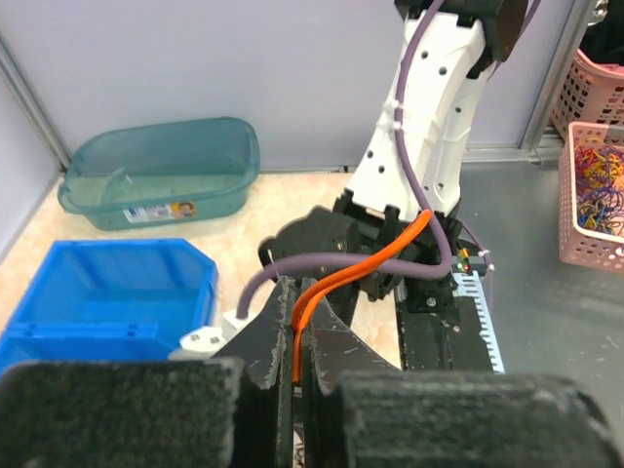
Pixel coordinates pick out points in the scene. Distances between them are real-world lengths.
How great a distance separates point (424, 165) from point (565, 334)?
395mm

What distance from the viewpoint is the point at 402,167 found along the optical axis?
1.201 feet

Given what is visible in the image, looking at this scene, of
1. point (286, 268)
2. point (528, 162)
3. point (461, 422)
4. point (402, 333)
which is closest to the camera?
point (461, 422)

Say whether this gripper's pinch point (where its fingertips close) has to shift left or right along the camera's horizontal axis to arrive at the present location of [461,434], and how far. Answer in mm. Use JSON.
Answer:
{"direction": "right", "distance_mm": 16}

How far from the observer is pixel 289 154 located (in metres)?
0.938

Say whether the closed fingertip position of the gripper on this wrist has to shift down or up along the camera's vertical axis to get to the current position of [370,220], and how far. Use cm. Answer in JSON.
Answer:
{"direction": "up", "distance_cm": 3.1}

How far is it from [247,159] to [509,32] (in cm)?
55.5

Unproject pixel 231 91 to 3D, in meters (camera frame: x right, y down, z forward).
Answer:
(-0.161, -0.284, 0.833)

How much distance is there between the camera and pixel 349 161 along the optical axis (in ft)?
3.080

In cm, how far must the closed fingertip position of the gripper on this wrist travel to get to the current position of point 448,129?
38.6

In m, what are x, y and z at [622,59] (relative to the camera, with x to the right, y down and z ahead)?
(0.568, -0.319, 0.781)

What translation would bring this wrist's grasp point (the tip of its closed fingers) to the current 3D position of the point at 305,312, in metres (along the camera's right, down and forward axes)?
(0.003, 0.001, -0.039)

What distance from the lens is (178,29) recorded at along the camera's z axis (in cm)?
75.0

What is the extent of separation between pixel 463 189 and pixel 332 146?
0.942 ft

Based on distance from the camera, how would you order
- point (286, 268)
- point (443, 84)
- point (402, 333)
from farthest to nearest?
1. point (402, 333)
2. point (443, 84)
3. point (286, 268)

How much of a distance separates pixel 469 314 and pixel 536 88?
1.532ft

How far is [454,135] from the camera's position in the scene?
18.87 inches

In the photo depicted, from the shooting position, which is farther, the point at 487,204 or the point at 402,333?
the point at 487,204

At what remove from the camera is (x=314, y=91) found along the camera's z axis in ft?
2.720

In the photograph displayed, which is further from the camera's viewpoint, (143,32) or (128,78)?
(128,78)

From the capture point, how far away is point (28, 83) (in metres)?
0.827

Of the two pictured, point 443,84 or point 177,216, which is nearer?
point 443,84

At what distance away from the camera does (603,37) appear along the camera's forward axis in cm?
80.3

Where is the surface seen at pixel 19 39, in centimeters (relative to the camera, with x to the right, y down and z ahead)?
(-54.9, -36.6, 76.5)

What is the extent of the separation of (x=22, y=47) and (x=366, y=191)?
78.3 centimetres

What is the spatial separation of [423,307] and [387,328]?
63 mm

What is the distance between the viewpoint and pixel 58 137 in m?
0.920
